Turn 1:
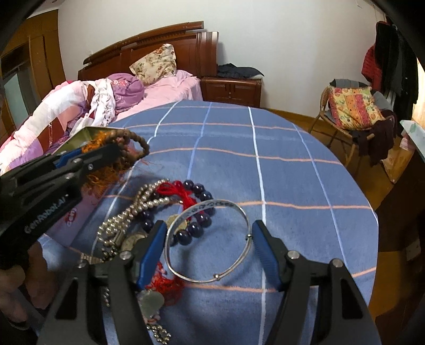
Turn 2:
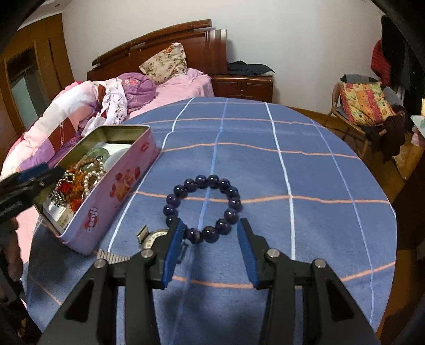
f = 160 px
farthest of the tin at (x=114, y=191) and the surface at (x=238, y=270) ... The tin at (x=114, y=191)
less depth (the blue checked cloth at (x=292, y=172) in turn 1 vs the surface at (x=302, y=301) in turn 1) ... The surface at (x=302, y=301) in turn 1
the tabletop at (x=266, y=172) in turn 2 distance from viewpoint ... 18.7 cm
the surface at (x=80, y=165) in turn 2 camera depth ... 21.0 cm
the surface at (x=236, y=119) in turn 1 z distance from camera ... 30.6 cm
